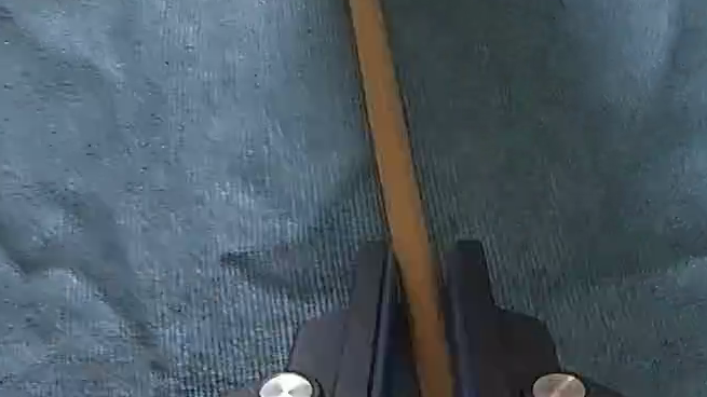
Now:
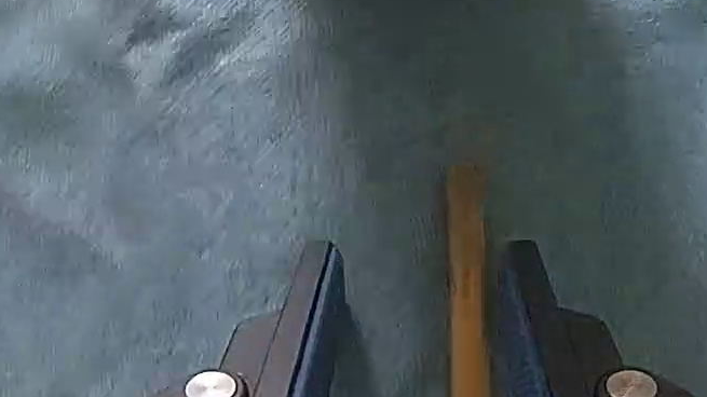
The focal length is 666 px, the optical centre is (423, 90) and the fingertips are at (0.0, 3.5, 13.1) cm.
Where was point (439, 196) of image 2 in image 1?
[399, 29]
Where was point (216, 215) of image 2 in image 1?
[203, 39]
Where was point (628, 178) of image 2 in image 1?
[566, 26]
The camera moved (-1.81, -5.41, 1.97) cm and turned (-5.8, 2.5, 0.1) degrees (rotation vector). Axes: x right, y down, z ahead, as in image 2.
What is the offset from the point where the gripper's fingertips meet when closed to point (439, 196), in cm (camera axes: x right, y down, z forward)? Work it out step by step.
Same point in image 1: (399, 29)
Lens distortion: small
Corrected for the turn = (399, 29) rotated by (5.8, -2.5, -0.1) degrees = (369, -40)
Disparity in y = -40 - 196 = -236 px
Pixels from centre = -40 - 90 = -130 px
Depth = (focal length · move down - pixels from centre · move ahead) / disparity = (666 · (-5.41) - (-130) · 1.97) / (-236) = (-3603.06 - (-256.1)) / (-236) = -3346.96 / (-236) = 14.2 cm
Right of the camera = (x - centre x) · depth / focal length = (439 - 423) · 14.2 / 666 = 0.3 cm
Down from the camera = (y - centre y) · depth / focal length = (196 - 90) · 14.2 / 666 = 2.3 cm
Offset = (right, down, depth) - fingertips = (0.3, 2.3, 14.2) - (0.0, 3.5, 13.1) = (0.3, -1.2, 1.1) cm
Between the fingers? maybe
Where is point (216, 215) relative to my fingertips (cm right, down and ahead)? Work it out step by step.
Same point in image 1: (203, 39)
Lens distortion: small
Corrected for the turn = (203, 39) rotated by (5.8, -2.5, -0.1) degrees = (167, -31)
Disparity in y = -31 - 215 = -246 px
Pixels from centre = -31 - 90 = -121 px
Depth = (focal length · move down - pixels from centre · move ahead) / disparity = (666 · (-5.41) - (-121) · 1.97) / (-246) = (-3603.06 - (-238.37)) / (-246) = -3364.69 / (-246) = 13.7 cm
Right of the camera ≈ -4.5 cm
Down from the camera ≈ 2.7 cm
Offset = (right, down, depth) - fingertips = (-4.5, 2.7, 13.7) - (0.0, 3.5, 13.1) = (-4.5, -0.8, 0.6) cm
Between the fingers? maybe
